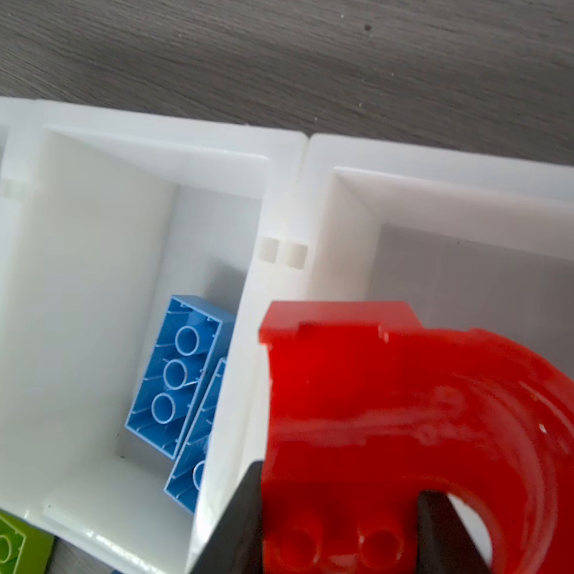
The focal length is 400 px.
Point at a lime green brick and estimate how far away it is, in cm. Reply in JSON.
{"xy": [12, 551], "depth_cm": 21.2}
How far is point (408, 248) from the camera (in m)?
0.183
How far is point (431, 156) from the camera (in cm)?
10.7
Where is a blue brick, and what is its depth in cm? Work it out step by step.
Pixel: (193, 340)
Edges: (154, 446), (207, 303)
Span in pixels = √((207 - 154)² + (446 - 303)²) = 153 px
Physical span ≈ 6.8 cm
Depth = focal length · physical span / span in pixels = 400 · 6.8 / 153 = 17.8 cm
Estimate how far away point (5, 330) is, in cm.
15.3
